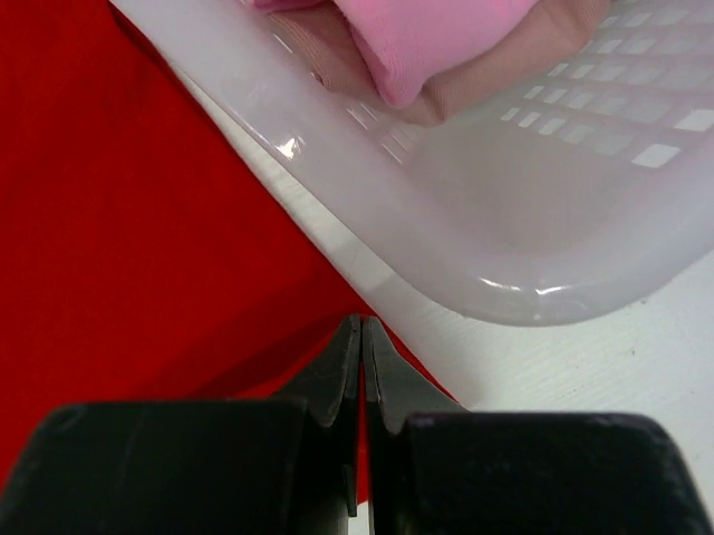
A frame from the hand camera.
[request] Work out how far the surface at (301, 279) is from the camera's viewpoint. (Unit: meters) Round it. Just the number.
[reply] 0.19
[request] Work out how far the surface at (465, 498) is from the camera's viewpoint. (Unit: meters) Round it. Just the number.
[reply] 0.03
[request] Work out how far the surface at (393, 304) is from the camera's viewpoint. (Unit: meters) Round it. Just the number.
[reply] 0.20
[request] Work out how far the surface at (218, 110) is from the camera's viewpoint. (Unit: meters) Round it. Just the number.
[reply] 0.18
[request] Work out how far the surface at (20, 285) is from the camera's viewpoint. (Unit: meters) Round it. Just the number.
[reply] 0.20
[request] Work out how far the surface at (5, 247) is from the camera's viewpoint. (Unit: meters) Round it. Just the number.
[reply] 0.19
